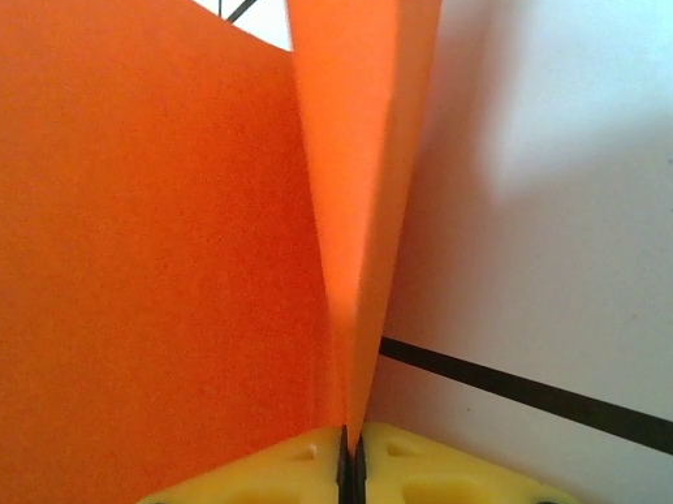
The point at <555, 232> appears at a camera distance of 0.073 metres.
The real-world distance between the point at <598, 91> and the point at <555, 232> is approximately 0.020 metres.
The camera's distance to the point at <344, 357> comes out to 0.085 metres.
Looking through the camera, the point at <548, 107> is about 0.074 metres away.
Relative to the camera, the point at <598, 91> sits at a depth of 0.068 metres.
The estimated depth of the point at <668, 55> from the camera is 0.060 metres.
